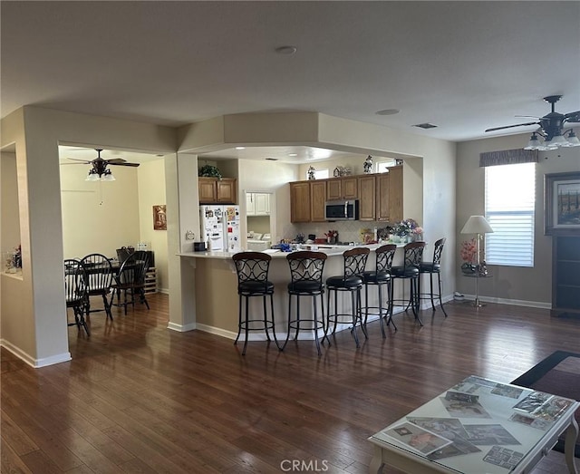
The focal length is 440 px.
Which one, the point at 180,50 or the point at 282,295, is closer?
the point at 180,50

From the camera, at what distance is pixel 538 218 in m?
6.54

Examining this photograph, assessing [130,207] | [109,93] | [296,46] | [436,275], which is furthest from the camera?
[130,207]

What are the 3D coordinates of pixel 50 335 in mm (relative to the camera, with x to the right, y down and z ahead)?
(-2500, 1030, 4570)

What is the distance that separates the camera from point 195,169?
5.92 meters

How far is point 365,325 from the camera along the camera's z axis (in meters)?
5.48

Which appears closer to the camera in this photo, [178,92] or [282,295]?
[178,92]

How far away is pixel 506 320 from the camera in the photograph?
5914mm

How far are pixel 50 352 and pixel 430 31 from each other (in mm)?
4572

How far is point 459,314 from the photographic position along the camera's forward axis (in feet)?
20.9

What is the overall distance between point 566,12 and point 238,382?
11.7 ft

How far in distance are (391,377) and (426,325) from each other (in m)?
2.01

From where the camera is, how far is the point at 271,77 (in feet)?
11.9

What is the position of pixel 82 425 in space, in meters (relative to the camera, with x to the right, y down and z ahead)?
(-1.48, 1.35, 3.13)

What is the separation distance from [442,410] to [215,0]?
8.06ft

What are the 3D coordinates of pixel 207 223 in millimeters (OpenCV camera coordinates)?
(-1505, -249, 8039)

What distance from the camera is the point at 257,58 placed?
3184mm

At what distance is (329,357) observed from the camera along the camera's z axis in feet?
14.8

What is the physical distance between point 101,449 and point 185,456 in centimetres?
57

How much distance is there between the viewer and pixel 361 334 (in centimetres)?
538

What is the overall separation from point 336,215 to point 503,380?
206 inches

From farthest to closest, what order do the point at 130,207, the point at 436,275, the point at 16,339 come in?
1. the point at 130,207
2. the point at 436,275
3. the point at 16,339
